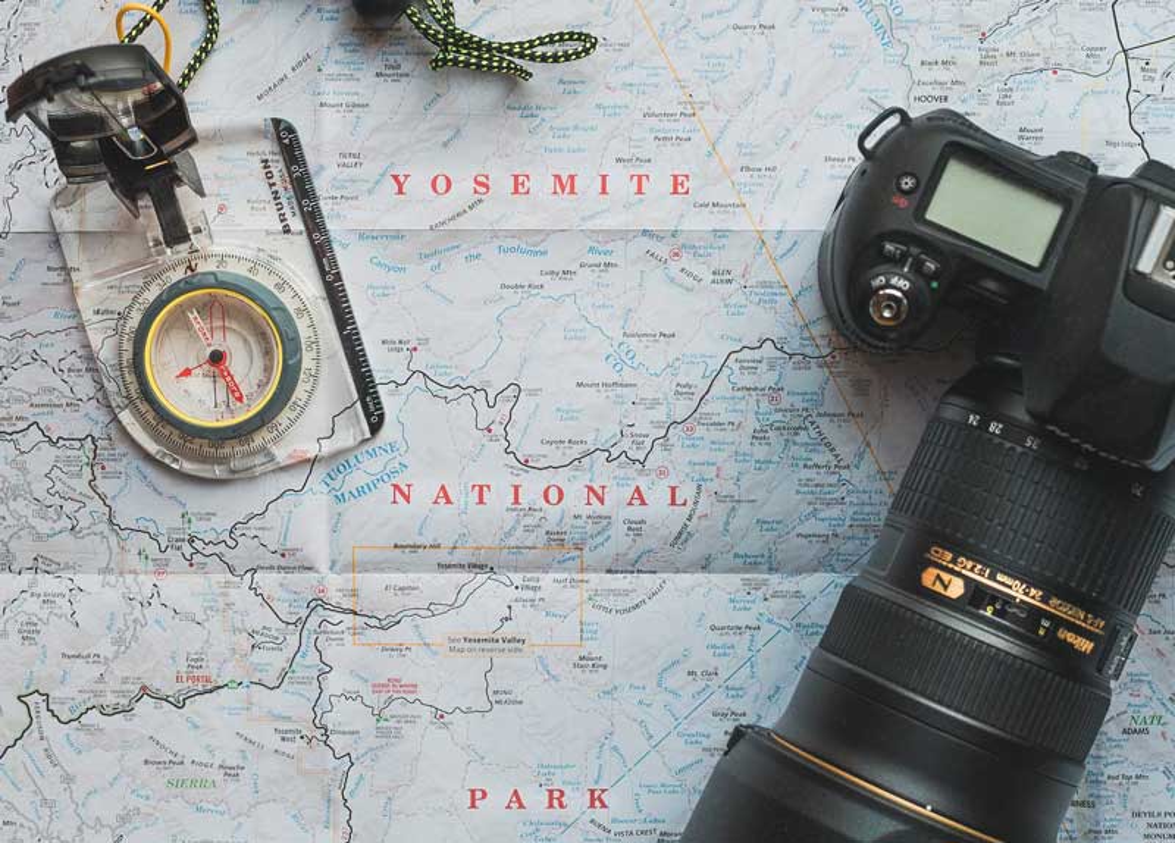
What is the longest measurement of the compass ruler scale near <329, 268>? 4.1in.
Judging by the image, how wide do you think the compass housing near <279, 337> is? 2.1in.
